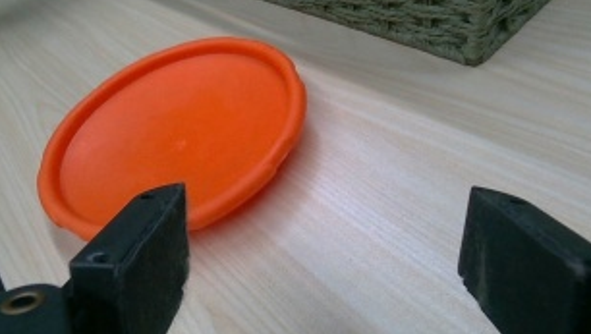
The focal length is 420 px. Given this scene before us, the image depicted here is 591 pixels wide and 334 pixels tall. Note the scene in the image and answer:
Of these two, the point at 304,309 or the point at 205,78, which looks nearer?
the point at 304,309

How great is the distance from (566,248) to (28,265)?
0.230 m

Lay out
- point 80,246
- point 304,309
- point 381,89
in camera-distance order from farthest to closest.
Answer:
point 381,89
point 80,246
point 304,309

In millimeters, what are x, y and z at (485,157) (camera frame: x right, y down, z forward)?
(84, -4, 189)

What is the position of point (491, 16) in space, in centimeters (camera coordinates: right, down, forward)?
(9.7, -7.5, 21.2)

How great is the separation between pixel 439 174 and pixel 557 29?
11.9 cm

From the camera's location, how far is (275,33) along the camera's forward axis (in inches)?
11.82

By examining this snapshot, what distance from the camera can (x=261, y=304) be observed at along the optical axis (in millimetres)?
166

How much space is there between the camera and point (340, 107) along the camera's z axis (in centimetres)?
23.3

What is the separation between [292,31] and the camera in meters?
0.296

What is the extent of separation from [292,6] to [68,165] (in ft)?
0.625

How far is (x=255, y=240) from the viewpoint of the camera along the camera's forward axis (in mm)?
187

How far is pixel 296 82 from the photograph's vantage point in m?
0.221

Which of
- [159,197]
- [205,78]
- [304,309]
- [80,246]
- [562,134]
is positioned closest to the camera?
[159,197]

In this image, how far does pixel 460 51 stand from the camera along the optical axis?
22.8 centimetres

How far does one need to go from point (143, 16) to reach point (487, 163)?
31.8 centimetres

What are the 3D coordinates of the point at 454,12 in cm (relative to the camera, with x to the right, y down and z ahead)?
(8.1, -7.8, 21.7)

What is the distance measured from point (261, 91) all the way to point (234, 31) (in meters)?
0.100

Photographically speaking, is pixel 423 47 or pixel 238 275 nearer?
pixel 238 275

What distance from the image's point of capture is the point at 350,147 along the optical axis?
0.211 meters

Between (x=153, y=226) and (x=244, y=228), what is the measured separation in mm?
117

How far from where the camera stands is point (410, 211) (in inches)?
7.05

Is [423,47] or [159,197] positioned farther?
[423,47]
